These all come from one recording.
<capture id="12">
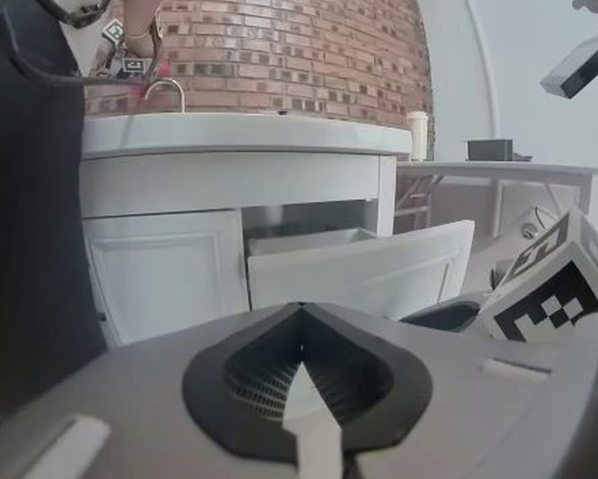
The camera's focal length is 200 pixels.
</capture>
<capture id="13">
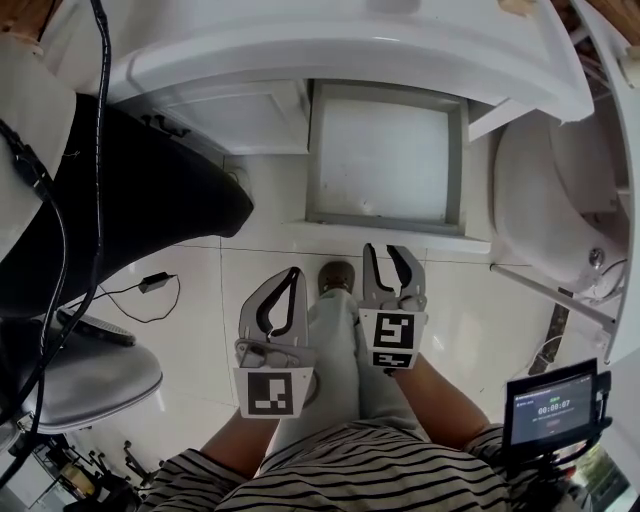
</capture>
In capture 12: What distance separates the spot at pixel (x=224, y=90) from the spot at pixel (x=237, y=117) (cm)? 55.6
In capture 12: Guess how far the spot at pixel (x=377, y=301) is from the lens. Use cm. 20.4
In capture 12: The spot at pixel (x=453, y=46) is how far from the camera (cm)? 68.4
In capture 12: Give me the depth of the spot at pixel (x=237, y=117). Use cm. 24.6
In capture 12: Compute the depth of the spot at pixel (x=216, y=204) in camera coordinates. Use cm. 30.7
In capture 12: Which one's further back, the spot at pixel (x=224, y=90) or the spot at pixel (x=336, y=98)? spot at pixel (x=336, y=98)
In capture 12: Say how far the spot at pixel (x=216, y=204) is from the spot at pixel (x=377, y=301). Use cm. 26.4
